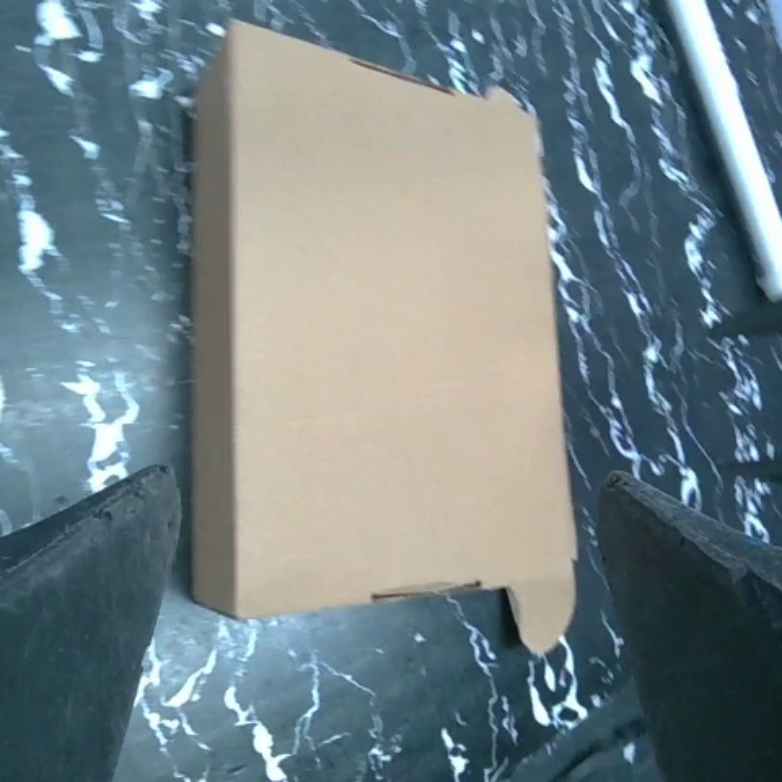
Does the direction the gripper faces take it within 4 centimetres of the box at pixel (380, 308)? True or false?

False.

